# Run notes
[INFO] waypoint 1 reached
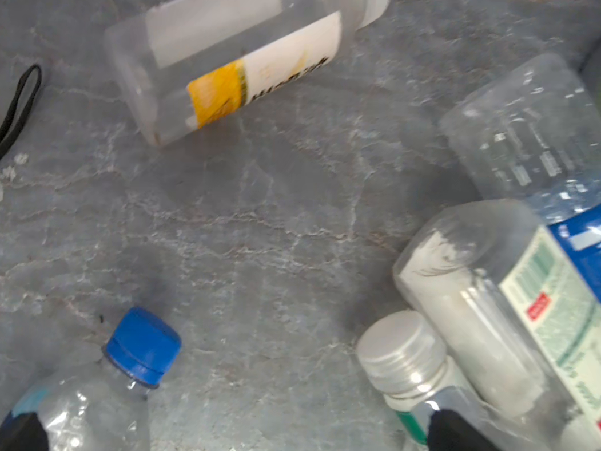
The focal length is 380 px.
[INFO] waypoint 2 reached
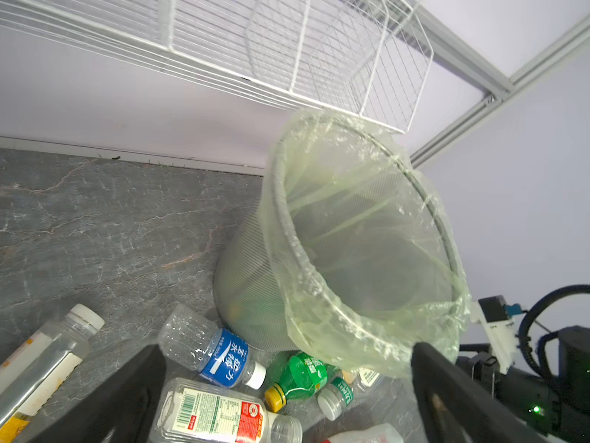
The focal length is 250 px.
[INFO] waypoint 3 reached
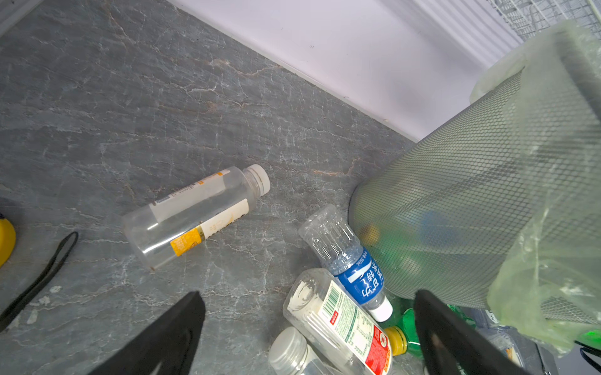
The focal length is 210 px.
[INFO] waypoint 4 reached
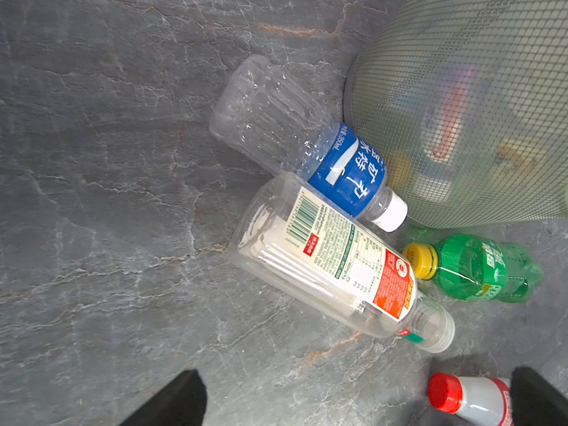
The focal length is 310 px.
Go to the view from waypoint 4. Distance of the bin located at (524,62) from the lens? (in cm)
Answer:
13.3 centimetres
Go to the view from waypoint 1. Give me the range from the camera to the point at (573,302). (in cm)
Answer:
20.1 centimetres
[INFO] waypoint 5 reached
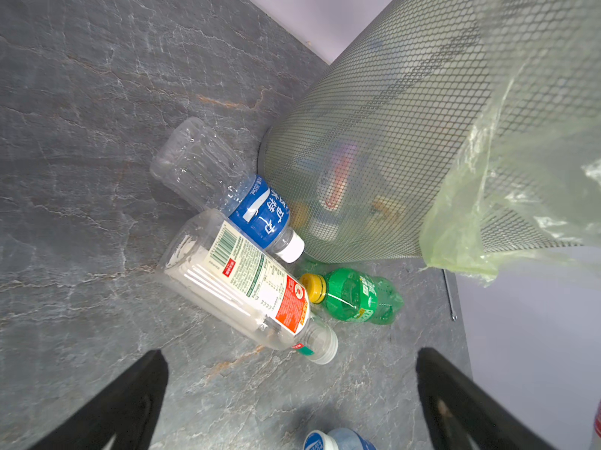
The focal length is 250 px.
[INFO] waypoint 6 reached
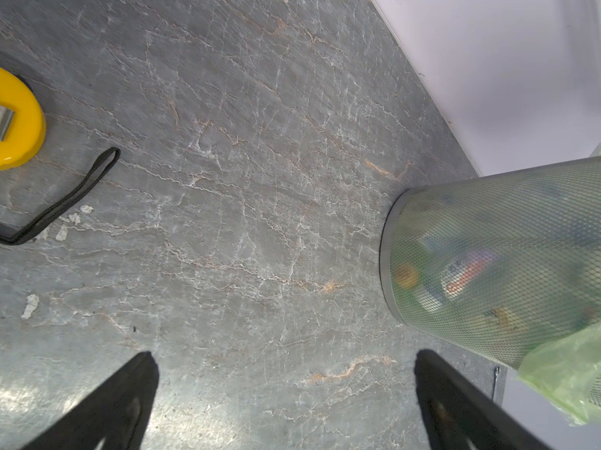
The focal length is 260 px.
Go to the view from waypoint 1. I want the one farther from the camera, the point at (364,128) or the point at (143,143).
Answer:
The point at (364,128)
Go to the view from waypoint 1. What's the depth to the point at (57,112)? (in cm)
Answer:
19.5 centimetres
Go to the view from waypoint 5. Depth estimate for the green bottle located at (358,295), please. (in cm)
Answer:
31.0 centimetres
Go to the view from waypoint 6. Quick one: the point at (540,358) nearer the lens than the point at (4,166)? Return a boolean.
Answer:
False
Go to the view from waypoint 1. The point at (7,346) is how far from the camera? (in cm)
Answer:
17.9 centimetres
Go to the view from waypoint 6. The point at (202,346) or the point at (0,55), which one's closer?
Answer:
The point at (0,55)
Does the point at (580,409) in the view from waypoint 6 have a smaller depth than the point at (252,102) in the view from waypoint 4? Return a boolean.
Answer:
False
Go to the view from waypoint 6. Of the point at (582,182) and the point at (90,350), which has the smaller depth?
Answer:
The point at (90,350)
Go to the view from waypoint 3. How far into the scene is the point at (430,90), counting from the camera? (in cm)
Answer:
47.3 centimetres
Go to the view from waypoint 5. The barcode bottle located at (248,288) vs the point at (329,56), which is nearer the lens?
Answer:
The barcode bottle located at (248,288)
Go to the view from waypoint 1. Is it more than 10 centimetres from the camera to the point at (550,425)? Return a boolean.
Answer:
True
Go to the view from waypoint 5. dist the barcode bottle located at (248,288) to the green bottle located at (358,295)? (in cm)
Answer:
16.1 centimetres
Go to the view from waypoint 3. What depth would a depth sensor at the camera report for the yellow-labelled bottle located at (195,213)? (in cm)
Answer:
21.3 centimetres
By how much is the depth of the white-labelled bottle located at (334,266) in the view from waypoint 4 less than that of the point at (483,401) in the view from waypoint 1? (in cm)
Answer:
3.0 centimetres
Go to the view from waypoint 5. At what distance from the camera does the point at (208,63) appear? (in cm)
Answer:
29.6 centimetres
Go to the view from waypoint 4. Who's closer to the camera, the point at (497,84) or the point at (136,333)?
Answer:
The point at (497,84)
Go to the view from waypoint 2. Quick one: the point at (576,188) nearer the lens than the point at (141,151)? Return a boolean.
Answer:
False
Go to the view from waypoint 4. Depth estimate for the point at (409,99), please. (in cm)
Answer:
21.4 centimetres
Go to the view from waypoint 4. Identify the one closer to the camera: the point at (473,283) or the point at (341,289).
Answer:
The point at (341,289)
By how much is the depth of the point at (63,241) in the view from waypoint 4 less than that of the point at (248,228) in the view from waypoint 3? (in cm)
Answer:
7.1 centimetres
